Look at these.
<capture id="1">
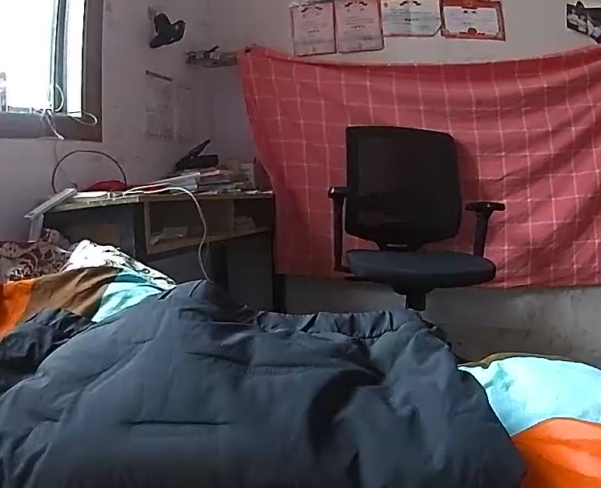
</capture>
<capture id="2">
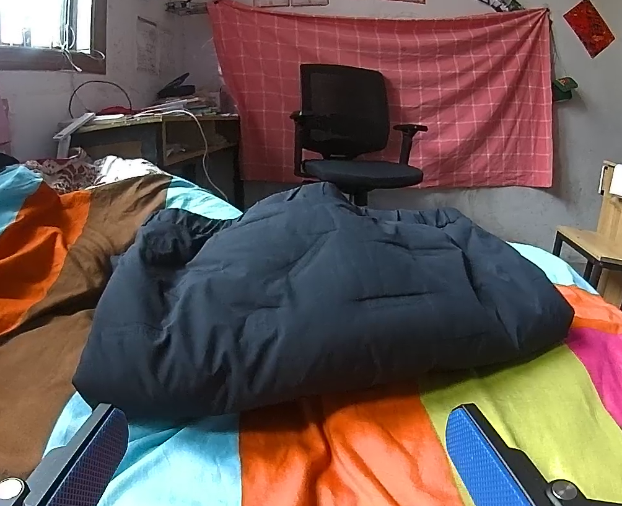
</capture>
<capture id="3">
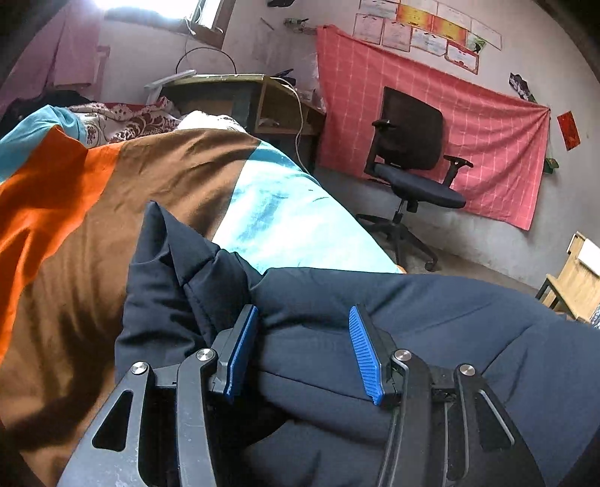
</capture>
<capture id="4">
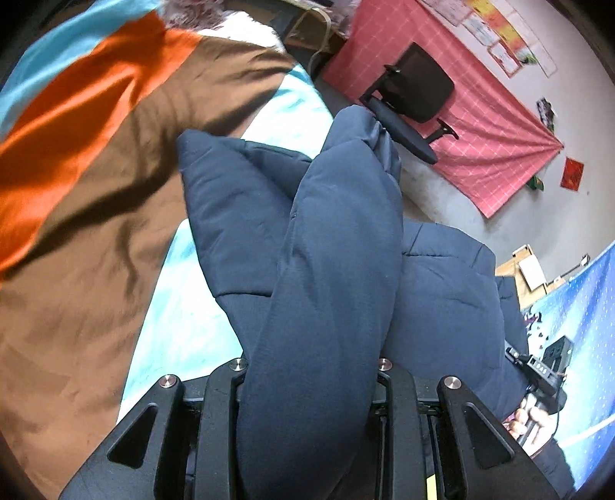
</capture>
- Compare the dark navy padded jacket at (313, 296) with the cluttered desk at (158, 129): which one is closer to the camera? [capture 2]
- The dark navy padded jacket is in front.
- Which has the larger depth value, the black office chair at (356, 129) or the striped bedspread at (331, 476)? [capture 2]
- It would be the black office chair.
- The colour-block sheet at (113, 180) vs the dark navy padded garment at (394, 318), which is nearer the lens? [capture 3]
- The dark navy padded garment, by the look of it.
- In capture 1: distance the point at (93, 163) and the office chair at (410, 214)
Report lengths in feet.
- Around 3.8ft.
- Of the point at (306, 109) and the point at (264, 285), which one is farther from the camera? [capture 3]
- The point at (306, 109), I'd say.
